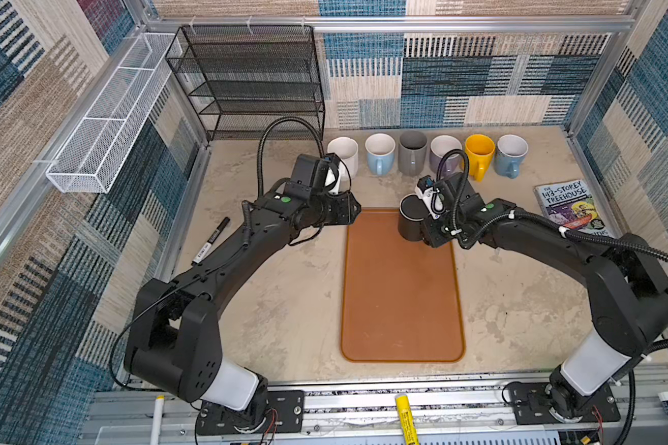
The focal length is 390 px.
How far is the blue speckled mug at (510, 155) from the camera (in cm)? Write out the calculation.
Actual size: about 11.9 cm
Opposite edges: (505, 176), (515, 134)
Size in pixels = sqrt((515 - 505)^2 + (176 - 134)^2) = 43 px
Distance from the camera = focal length * actual size / size in pixels = 390 * 11.9 / 43 = 107.9 cm
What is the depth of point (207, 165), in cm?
117.1
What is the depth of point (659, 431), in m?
0.713
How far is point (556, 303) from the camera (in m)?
0.883
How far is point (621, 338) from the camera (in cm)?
47.9
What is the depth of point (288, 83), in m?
1.132
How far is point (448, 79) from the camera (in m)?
1.135
